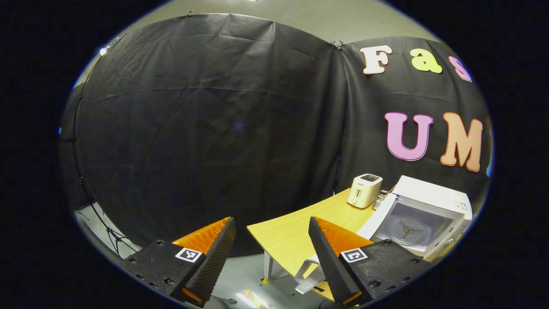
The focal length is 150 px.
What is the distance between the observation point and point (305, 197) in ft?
3.02

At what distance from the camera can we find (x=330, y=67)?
82.2 centimetres

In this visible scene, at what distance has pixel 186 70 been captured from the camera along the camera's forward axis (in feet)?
1.47

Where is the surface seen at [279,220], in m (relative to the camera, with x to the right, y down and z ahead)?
(0.022, 0.305, 0.541)

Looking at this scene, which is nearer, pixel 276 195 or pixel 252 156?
pixel 252 156

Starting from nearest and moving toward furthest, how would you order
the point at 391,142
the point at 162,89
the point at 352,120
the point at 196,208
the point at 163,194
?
the point at 162,89 < the point at 163,194 < the point at 196,208 < the point at 391,142 < the point at 352,120

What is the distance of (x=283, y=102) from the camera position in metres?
0.69

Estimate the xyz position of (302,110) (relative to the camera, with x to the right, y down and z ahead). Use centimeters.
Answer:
(15.1, -27.2, 75.3)

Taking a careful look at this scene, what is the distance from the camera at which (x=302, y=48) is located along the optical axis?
2.241ft

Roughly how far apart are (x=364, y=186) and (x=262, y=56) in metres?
0.89

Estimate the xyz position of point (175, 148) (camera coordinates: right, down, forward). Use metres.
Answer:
(-0.403, -0.029, 0.497)

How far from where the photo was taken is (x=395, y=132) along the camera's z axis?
62.7 cm

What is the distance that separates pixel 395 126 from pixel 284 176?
29.32 inches

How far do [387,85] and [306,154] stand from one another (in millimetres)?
755

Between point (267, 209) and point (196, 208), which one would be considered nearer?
point (196, 208)

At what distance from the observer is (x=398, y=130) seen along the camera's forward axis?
61.2 cm

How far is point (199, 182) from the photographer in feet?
1.85

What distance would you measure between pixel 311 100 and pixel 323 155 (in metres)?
0.40

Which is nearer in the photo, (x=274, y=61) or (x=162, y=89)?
(x=162, y=89)

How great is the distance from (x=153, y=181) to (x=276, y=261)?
0.60 metres

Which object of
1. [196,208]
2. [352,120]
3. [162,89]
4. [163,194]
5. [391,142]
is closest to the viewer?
[162,89]

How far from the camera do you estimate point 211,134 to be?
55.8cm
